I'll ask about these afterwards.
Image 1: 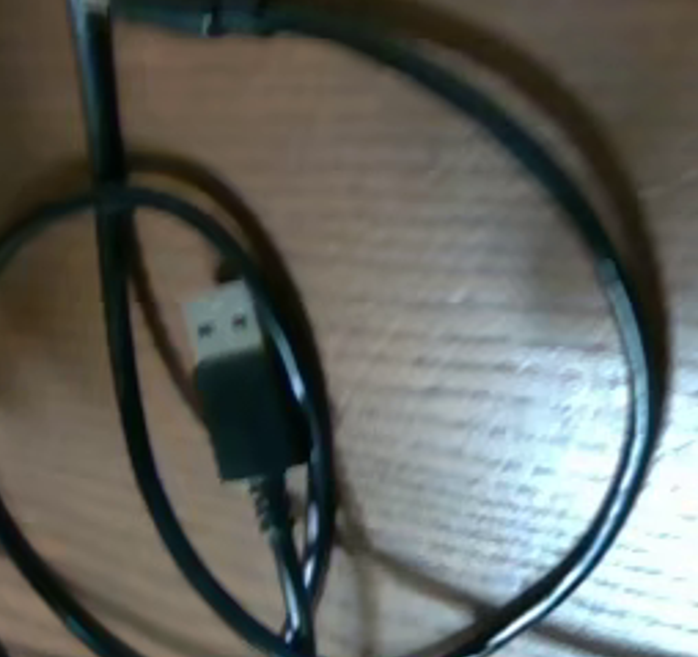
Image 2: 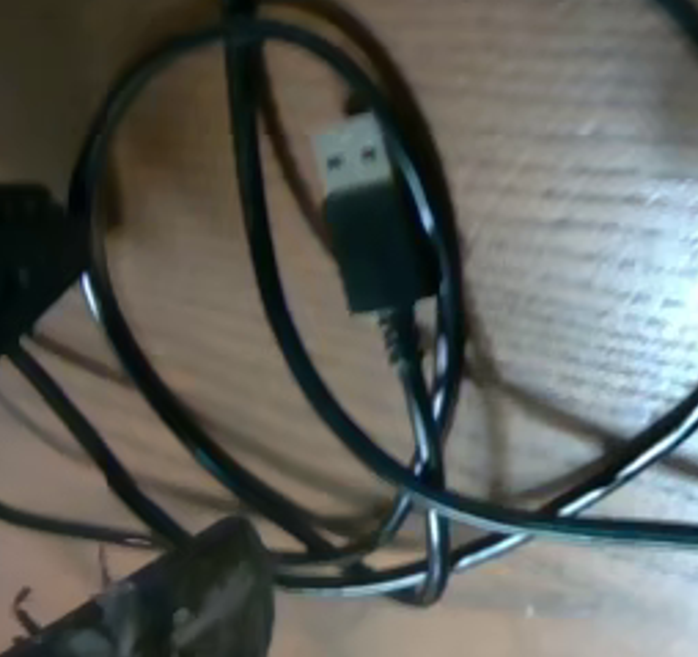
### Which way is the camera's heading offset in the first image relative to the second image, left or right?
Right.

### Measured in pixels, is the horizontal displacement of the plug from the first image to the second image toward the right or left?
Right.

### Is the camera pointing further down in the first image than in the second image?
No.

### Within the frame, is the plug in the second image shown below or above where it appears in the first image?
Above.

